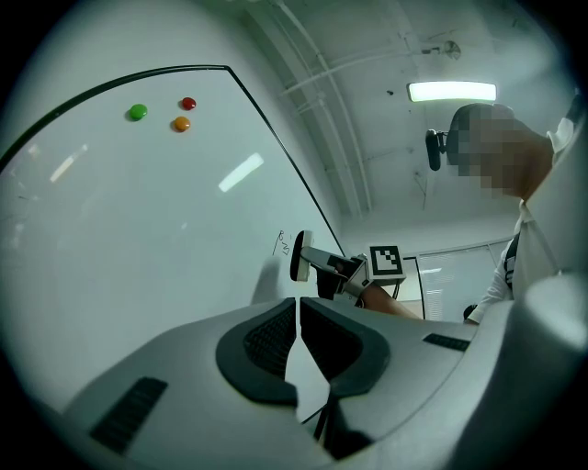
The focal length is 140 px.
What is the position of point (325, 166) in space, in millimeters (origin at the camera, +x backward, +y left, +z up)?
(-2187, -502, 1130)

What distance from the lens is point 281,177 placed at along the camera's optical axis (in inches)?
15.85

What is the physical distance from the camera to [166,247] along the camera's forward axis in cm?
15.0

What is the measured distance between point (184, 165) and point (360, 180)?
8.557ft

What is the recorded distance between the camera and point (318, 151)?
201.6cm

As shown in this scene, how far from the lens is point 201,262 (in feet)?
0.621

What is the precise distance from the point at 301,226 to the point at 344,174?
1984 millimetres

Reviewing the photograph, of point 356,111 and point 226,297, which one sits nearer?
point 226,297

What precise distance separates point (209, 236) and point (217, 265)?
0.166ft

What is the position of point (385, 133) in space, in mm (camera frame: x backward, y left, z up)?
(-1569, -1314, 1470)

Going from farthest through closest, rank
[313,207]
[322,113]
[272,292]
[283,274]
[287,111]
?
1. [322,113]
2. [287,111]
3. [313,207]
4. [283,274]
5. [272,292]

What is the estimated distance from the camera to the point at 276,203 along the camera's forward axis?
0.366 m

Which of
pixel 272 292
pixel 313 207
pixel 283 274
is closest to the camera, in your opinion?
pixel 272 292

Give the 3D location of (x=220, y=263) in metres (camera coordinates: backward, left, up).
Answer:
(-0.217, 0.128, -0.053)

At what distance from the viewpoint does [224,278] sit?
218mm

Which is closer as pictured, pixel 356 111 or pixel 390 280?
pixel 390 280

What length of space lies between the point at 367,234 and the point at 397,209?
0.810m

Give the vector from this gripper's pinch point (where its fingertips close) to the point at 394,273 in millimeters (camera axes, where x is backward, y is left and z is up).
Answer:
(-79, -149, -10)

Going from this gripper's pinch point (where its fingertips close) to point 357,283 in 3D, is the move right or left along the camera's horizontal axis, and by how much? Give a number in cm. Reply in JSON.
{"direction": "right", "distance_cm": 8.9}

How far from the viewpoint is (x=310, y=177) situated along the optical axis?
5.325 ft

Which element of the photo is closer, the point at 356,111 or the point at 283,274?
the point at 283,274

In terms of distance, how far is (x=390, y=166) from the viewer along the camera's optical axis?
1955 millimetres

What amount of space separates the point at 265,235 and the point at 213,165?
184 millimetres

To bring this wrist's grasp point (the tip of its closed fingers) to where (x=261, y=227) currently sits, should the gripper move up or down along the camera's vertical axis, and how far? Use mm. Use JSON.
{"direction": "up", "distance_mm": 67}

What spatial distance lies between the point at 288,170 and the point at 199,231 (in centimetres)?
34.4

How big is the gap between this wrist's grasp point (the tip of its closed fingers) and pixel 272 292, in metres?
0.223

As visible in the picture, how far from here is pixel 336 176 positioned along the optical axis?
2.297 meters
